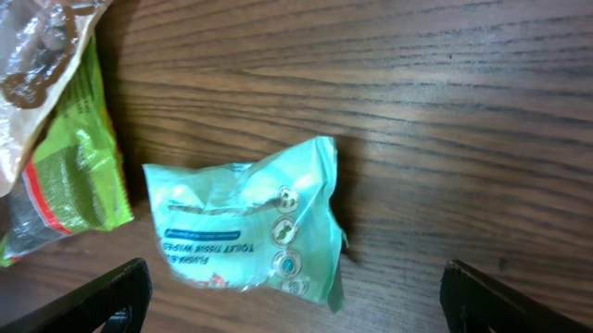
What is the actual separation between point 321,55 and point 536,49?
91 millimetres

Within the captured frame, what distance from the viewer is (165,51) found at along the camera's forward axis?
203 mm

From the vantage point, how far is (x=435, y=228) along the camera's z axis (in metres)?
0.143

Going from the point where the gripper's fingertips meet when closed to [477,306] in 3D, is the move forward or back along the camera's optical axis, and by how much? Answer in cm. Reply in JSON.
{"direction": "back", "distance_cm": 1.8}

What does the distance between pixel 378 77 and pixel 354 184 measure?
55 mm

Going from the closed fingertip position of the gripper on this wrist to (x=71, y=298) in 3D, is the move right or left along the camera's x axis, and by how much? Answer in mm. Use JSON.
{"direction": "left", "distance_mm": 50}

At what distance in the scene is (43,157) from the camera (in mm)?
212

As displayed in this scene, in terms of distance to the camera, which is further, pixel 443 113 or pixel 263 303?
pixel 263 303

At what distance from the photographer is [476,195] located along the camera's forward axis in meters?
0.134

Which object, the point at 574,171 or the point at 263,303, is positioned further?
the point at 263,303

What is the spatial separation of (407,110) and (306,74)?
0.056 metres

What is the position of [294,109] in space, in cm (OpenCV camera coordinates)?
(0.0, -3.1, 16.7)

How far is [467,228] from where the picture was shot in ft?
0.451

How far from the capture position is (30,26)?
198 millimetres

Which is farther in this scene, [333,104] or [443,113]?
[333,104]

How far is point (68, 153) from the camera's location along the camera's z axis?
0.695 ft

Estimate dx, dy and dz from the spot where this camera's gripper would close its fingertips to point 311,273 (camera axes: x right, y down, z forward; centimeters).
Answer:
(0.8, 1.5, 4.3)

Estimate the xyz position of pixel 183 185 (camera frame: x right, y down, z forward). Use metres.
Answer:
(-0.061, 0.011, 0.167)

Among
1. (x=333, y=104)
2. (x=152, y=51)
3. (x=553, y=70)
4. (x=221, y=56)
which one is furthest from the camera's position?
(x=152, y=51)

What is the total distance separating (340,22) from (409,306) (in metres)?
0.149

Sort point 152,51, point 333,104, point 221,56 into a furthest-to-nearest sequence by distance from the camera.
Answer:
point 152,51 → point 221,56 → point 333,104

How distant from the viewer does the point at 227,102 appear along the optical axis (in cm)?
18.6

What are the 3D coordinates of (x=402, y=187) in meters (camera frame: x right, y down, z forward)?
(0.053, 0.011, 0.147)

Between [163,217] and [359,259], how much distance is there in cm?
11.0

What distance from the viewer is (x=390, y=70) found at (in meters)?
0.143

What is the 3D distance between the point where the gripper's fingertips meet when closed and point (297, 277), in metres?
0.046

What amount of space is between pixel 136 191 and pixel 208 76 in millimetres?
113
